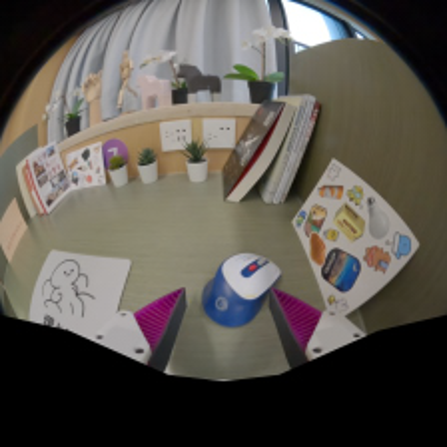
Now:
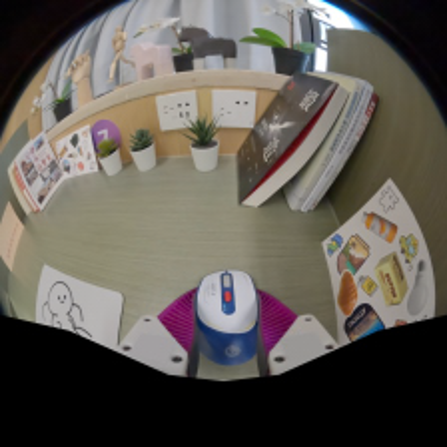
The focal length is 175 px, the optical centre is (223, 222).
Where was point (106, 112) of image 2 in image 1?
[118, 132]
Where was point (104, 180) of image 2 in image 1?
[111, 191]
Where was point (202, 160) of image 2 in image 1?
[195, 173]
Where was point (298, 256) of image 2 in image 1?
[272, 230]
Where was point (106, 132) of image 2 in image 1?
[116, 150]
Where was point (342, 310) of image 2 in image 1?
[316, 262]
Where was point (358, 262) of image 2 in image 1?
[320, 222]
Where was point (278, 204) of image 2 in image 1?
[255, 200]
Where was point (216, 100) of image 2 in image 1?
[206, 127]
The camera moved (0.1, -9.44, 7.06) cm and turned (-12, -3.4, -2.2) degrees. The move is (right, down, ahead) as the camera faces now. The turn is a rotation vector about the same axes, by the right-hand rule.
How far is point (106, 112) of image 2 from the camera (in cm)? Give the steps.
In image 1: (118, 132)
Lens distortion: too large to triangulate
Depth by eye ≈ 28.6 cm
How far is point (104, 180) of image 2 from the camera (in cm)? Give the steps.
In image 1: (111, 191)
Lens distortion: too large to triangulate
Depth by eye ≈ 35.8 cm
